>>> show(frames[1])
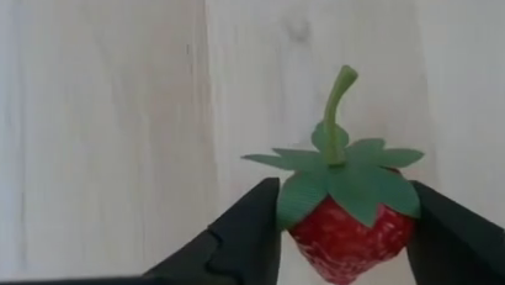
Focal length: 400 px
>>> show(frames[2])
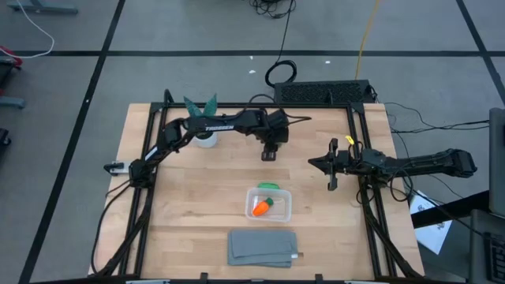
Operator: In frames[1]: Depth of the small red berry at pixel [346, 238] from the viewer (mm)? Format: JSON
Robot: {"answer_mm": 90}
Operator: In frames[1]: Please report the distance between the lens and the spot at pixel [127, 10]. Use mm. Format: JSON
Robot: {"answer_mm": 195}
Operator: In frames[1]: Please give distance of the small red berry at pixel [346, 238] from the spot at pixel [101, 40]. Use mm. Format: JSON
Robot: {"answer_mm": 158}
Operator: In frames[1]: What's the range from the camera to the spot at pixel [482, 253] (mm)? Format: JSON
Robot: {"answer_mm": 62}
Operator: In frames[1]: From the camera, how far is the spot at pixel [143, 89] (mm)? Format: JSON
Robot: {"answer_mm": 191}
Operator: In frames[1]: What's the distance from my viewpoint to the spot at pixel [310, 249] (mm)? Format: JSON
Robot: {"answer_mm": 96}
